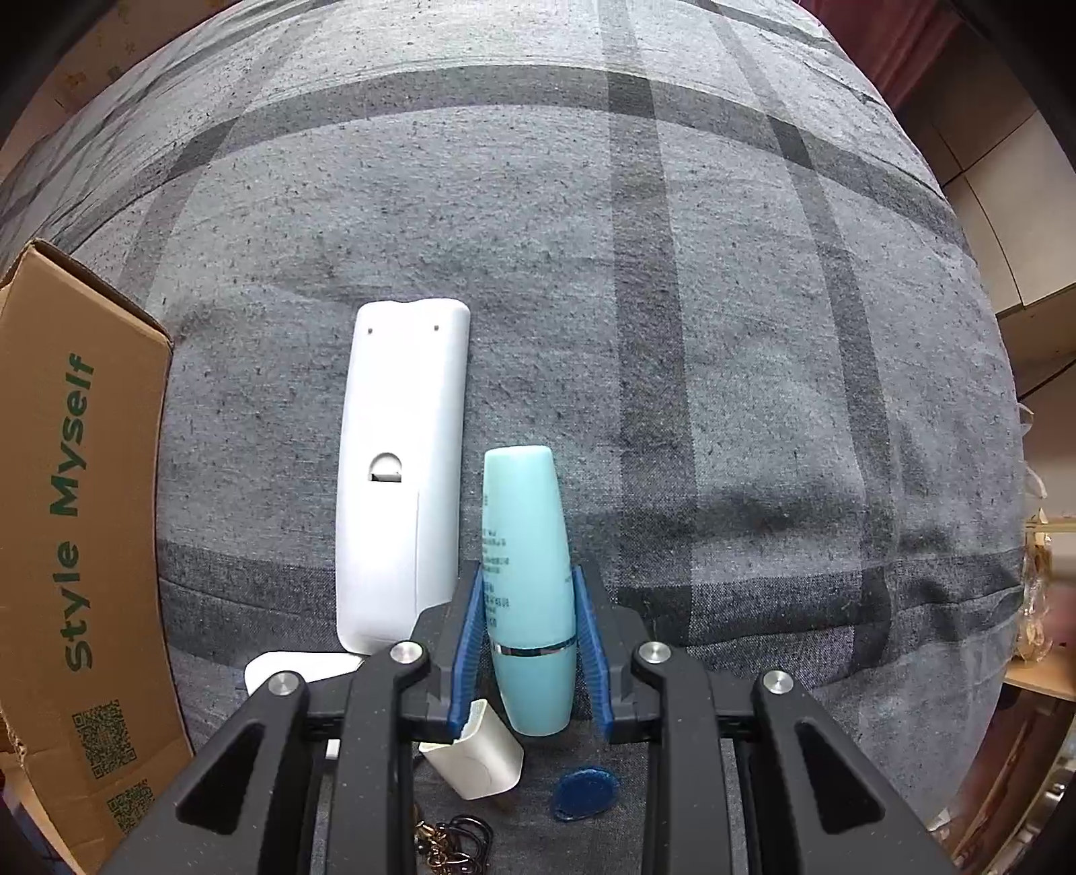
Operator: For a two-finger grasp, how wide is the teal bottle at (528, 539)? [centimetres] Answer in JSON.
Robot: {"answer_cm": 2.4}
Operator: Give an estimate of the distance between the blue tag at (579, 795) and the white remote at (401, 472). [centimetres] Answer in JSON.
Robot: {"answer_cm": 14.4}
